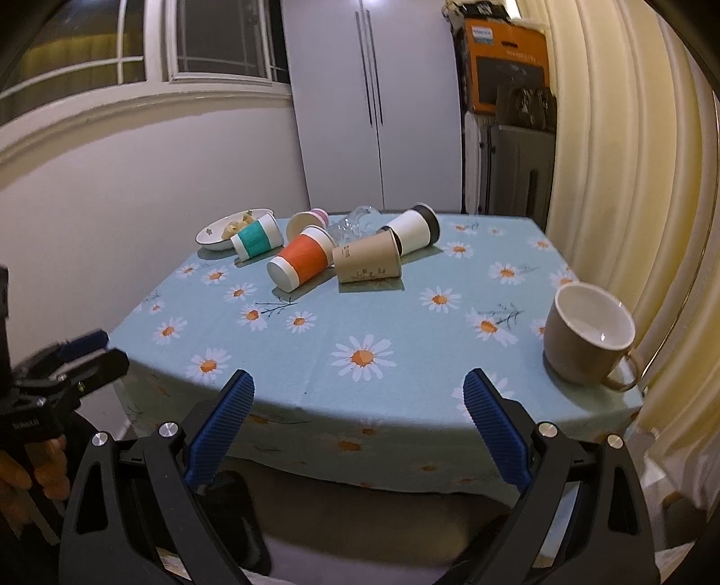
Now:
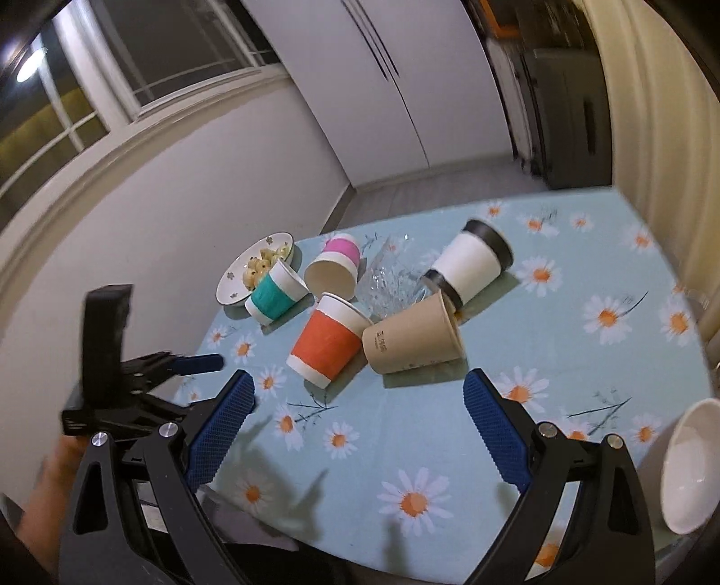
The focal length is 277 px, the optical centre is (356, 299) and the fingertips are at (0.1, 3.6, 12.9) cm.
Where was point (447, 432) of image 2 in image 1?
[387, 315]
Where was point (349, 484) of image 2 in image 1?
[305, 348]
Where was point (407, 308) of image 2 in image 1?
[367, 237]
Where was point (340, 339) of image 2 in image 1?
[314, 254]
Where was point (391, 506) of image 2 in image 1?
[343, 359]
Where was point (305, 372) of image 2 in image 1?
[283, 271]
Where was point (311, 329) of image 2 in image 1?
[295, 243]
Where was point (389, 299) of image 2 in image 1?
[352, 236]
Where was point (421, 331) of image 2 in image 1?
[376, 249]
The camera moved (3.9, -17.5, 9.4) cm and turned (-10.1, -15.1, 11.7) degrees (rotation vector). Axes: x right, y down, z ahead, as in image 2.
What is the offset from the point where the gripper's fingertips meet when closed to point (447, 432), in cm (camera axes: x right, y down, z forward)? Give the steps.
Same point in image 1: (387, 315)
Lens distortion: too large to triangulate
Estimated depth ~ 21.9 cm
Right of the camera ~ 8.2 cm
Down from the camera ~ 12.0 cm
Offset = (right, down, depth) - fingertips = (8.2, 12.0, 21.9) - (0.1, 3.6, 12.9) = (8.1, 8.4, 9.0) cm
Between the fingers? no
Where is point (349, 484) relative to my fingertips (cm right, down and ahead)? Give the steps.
Same point in image 1: (305, 348)
Lens distortion: too large to triangulate
Estimated depth ~ 22.1 cm
Right of the camera ~ -0.7 cm
Down from the camera ~ 17.6 cm
Offset = (right, down, depth) - fingertips = (-0.7, 17.6, 22.1) - (0.1, 3.6, 12.9) = (-0.8, 14.0, 9.2) cm
Between the fingers? no
